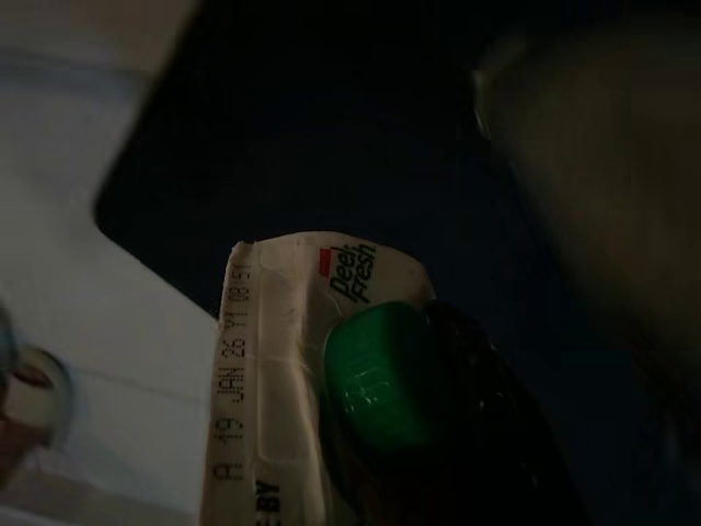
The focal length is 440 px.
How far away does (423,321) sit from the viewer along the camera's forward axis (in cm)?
8.2

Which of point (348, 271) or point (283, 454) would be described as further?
point (348, 271)

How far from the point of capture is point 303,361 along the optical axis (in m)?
0.079

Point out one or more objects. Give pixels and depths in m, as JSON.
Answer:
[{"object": "milk carton", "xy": [279, 382], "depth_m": 0.075}, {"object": "green cap", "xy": [383, 372], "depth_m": 0.072}]

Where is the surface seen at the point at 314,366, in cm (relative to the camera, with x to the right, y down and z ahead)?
(-0.7, 1.7, 7.9)

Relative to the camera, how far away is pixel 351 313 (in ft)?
0.295

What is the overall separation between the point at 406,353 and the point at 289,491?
27mm

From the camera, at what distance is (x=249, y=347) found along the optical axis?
0.080 meters

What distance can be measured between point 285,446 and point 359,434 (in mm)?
12

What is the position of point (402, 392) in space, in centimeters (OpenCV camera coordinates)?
(0.8, 1.9, 7.0)

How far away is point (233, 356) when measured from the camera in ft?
0.258

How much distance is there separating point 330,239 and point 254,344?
0.100 feet

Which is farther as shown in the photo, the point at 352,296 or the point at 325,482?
the point at 352,296

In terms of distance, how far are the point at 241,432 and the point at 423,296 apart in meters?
0.048

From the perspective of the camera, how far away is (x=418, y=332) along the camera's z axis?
3.09 inches

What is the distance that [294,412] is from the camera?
0.072m

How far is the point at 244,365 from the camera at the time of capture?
3.04 inches
